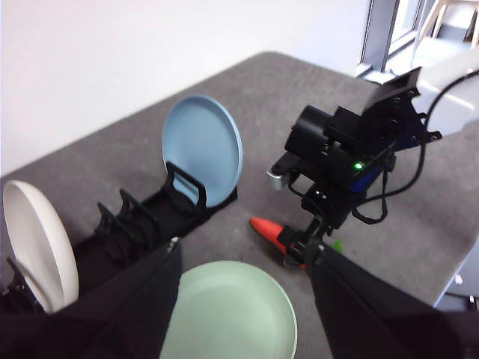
Distance from the fingertips to the green plate at (233, 313): 14.9 in.
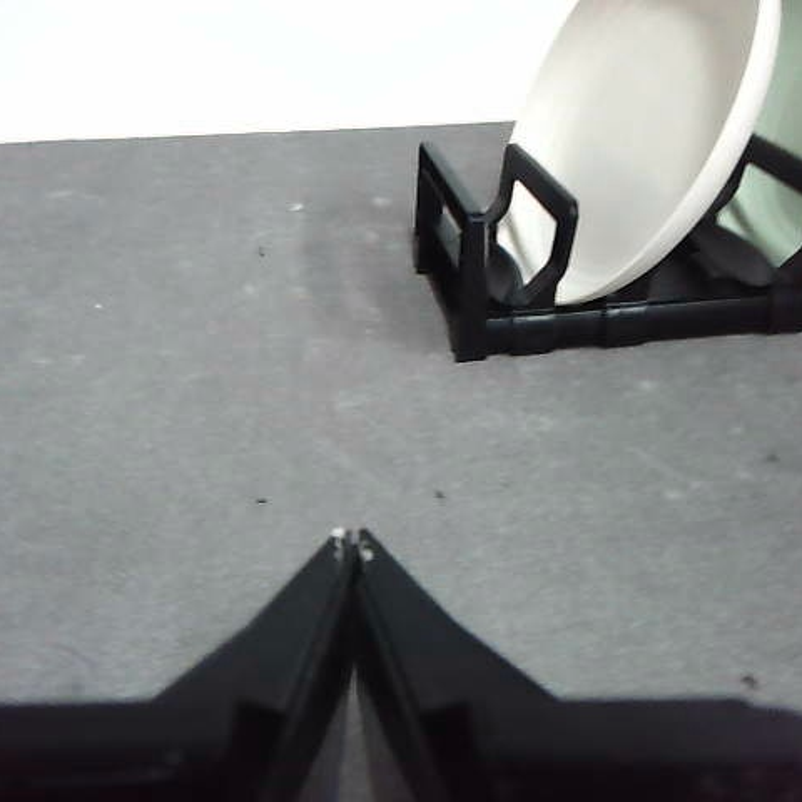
Distance from the fingertips to the rack at (715, 284): 14.4 in.
